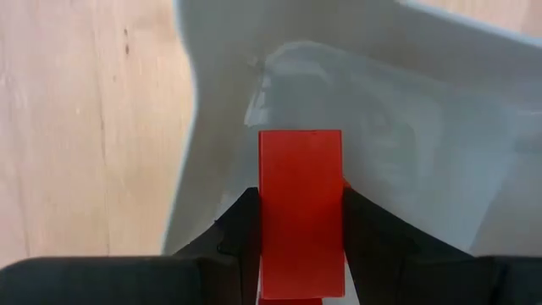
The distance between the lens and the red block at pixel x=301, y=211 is 3.8 in.
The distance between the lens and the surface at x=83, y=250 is 6.0 in.
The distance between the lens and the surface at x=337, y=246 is 3.7 in.
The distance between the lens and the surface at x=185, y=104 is 5.6 in.
